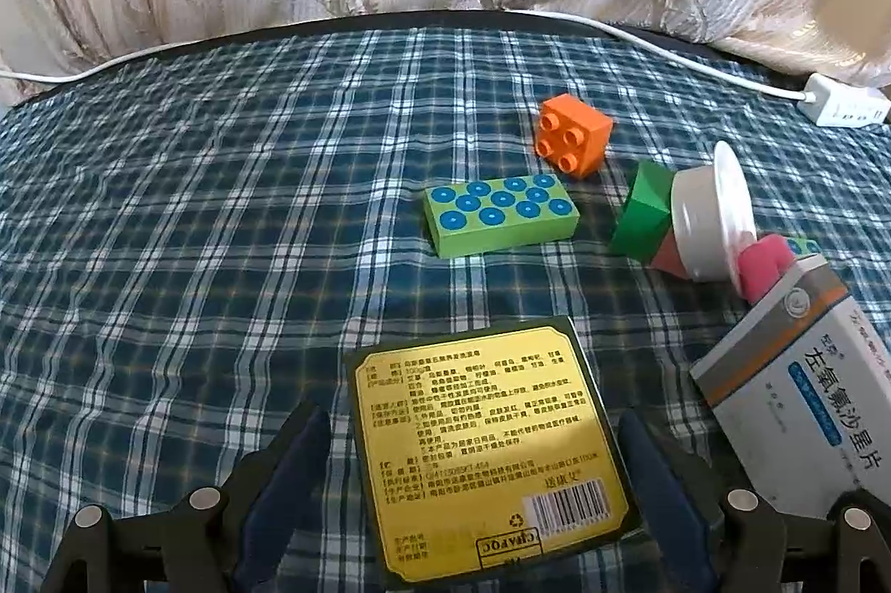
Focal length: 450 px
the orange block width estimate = 3.8 centimetres
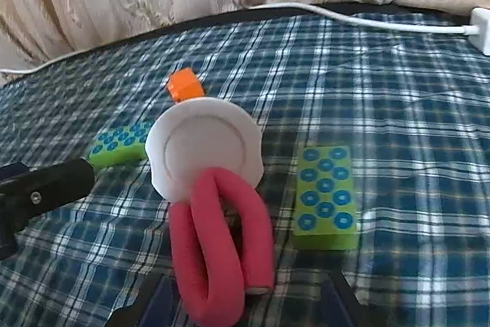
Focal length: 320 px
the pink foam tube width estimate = 5.1 centimetres
